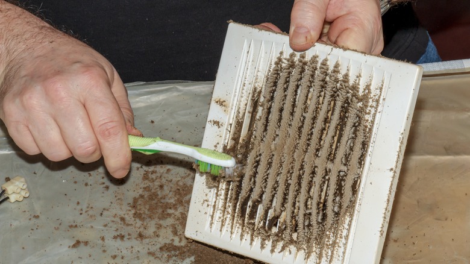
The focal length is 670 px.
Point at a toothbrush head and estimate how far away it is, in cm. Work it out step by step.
Position in the image: (214, 169)
Opposite edges: (194, 163), (233, 173)
Size in pixels = √((233 - 194)² + (173 - 163)²) = 40 px
Real size ≈ 2.9 cm
Depth = focal length × real size / size in pixels = 670 × 2.9 / 40 = 48.6 cm
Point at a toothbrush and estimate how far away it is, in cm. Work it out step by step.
Position in the image: (194, 152)
Opposite edges: (129, 138), (234, 166)
Size in pixels = √((234 - 129)² + (166 - 138)²) = 109 px
Real size ≈ 7.5 cm
Depth = focal length × real size / size in pixels = 670 × 7.5 / 109 = 46.1 cm
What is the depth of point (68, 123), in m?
0.45
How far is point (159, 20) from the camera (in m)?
0.58
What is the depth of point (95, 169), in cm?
59.9
